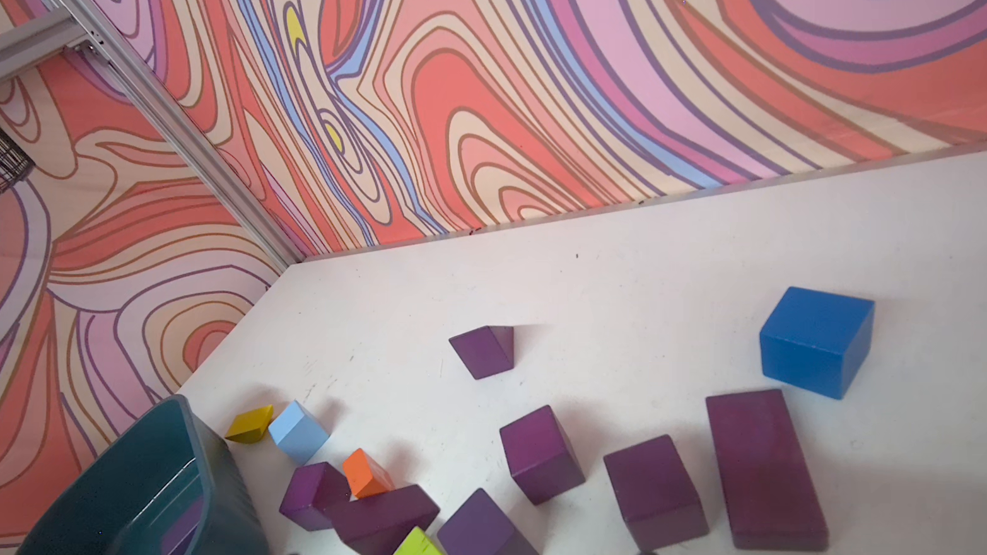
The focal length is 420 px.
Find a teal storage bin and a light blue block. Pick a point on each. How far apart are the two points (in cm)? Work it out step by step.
Teal storage bin: pixel (90, 550), depth ≈ 38.1 cm
Light blue block: pixel (296, 432), depth ≈ 33.4 cm
Offset across the image ≈ 23.2 cm
Depth offset = 38.1 − 33.4 = 4.7 cm
Total distance = √(offset across the image² + depth offset²) = √(23.2² + 4.7²) = 23.7 cm
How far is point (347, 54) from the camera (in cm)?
42.8
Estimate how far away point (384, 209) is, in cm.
56.5
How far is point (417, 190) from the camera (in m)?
0.51
